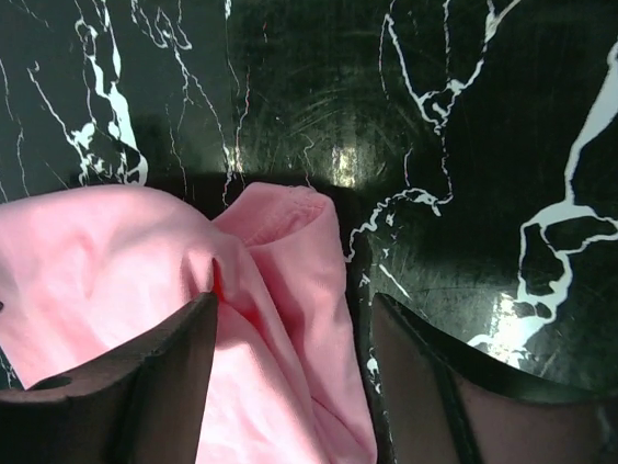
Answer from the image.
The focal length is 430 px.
| the surface at (591, 176) distance from lens | 13.2 cm. |
| the surface at (568, 0)–the surface at (571, 218) distance | 6.3 cm. |
| the surface at (302, 383) vs the surface at (571, 218) closest | The surface at (571, 218). |
| the surface at (35, 174) distance from lens | 25.3 cm. |
| the surface at (155, 290) z distance from camera | 17.4 cm. |
| sensor-to-surface at (568, 0) distance | 12.1 cm. |
| the surface at (171, 387) depth (from camera) | 9.1 cm. |
